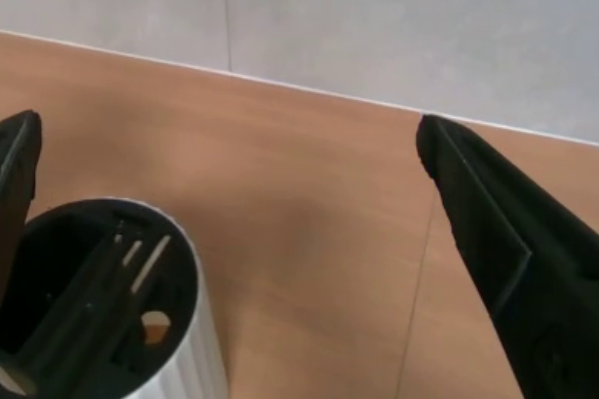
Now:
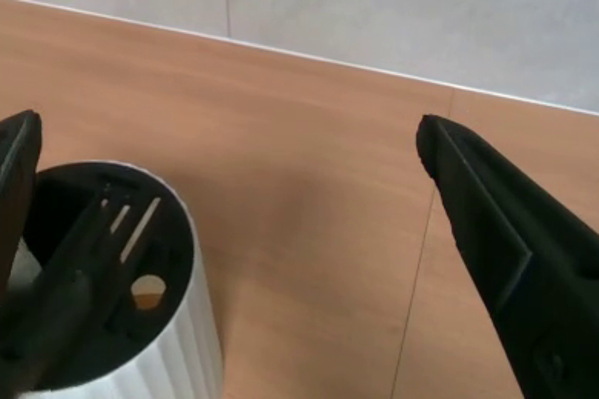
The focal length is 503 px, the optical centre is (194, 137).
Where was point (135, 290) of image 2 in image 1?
[146, 321]
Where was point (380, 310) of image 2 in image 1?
[380, 338]
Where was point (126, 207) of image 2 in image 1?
[138, 243]
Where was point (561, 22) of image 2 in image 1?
[548, 54]
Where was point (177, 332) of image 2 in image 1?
[178, 365]
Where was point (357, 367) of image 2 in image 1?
[358, 394]
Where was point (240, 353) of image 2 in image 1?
[244, 381]
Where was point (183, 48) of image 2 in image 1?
[186, 81]
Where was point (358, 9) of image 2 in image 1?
[354, 44]
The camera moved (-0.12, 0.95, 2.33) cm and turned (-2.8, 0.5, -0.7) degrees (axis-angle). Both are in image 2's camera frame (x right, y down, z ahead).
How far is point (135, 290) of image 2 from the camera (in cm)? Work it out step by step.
Match in image 1: (146, 321)
Lens distortion: small
With the camera's turn undone = (146, 321) rotated by (2.8, -0.5, 0.7) degrees = (140, 293)
Shift in x = 140 - 135 = 5 px, too small to triangulate
Estimated depth ≈ 26.6 cm
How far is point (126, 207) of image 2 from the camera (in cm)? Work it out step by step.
Match in image 1: (138, 243)
Lens distortion: small
With the camera's turn undone = (138, 243) rotated by (2.8, -0.5, 0.7) degrees = (133, 217)
Shift in y = 217 - 207 = 10 px
Pixels from centre = 217 - 137 = 80 px
Depth = (focal length * move down - pixels from centre * move ahead) / shift = (503 * 0.95 - 80 * 2.33) / 10 = (477.85 - 186.4) / 10 = 291.45 / 10 = 29.1 cm
